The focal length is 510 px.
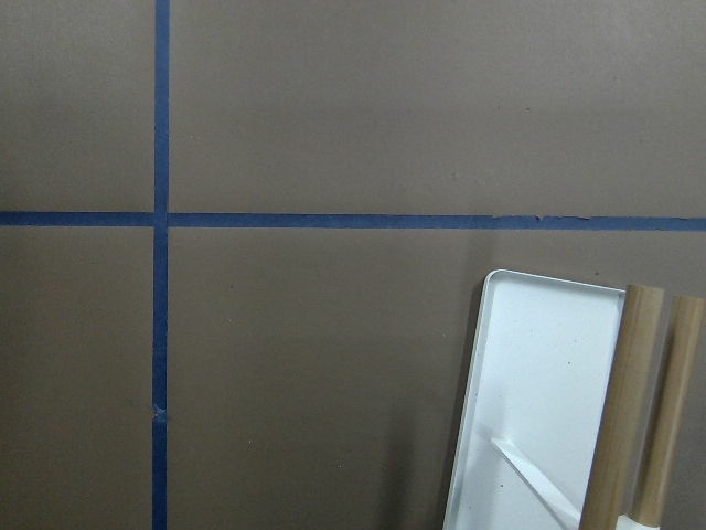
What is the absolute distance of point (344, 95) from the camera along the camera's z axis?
1.185 ft

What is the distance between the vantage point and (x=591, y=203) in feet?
1.207

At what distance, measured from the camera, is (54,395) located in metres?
0.353

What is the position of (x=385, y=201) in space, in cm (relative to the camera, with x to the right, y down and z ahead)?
(2.3, -4.7, 36.2)

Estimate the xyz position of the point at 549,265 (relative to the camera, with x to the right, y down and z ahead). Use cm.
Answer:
(14.0, -0.2, 36.7)

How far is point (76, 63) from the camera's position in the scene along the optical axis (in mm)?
355

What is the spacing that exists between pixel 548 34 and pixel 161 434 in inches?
15.46

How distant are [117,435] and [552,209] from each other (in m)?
0.344

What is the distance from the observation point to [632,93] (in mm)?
369

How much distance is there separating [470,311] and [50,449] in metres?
0.307

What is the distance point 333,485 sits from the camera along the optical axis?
0.360 metres

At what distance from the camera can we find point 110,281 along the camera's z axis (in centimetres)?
35.5

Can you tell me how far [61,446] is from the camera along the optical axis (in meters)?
0.353

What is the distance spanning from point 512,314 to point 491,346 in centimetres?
2.7

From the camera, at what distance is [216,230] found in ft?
1.173

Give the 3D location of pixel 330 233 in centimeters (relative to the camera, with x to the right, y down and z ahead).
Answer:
(-1.6, -2.4, 36.0)

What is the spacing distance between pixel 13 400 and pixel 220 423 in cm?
14.3

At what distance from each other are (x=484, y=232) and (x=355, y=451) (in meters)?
0.179
